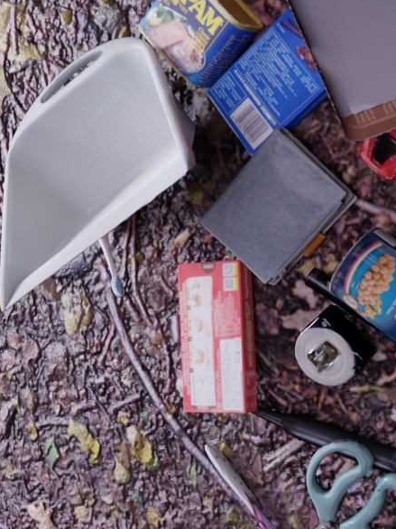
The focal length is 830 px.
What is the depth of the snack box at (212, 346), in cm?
84.4
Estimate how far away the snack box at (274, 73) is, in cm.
79.6
